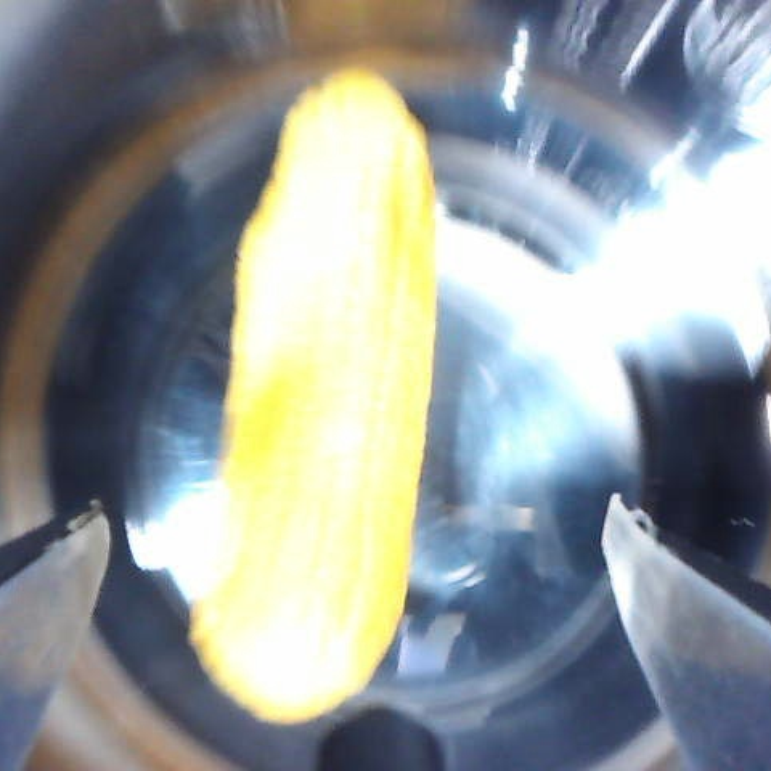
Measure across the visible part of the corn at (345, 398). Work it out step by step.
Real span ≈ 4.8 cm
Edges: (228, 384), (427, 409)
Span in the image = √((427 − 228)² + (409 − 384)²) = 201 px
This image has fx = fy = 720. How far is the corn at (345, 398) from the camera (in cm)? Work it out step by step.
Depth = focal length × real span / span in the image = 720 × 4.8 / 201 = 17.2 cm
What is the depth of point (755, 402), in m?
0.218
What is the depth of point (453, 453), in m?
0.225
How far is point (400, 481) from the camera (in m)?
0.168
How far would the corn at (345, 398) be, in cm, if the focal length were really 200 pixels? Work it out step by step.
Depth = focal length × real span / span in the image = 200 × 4.8 / 201 = 4.8 cm
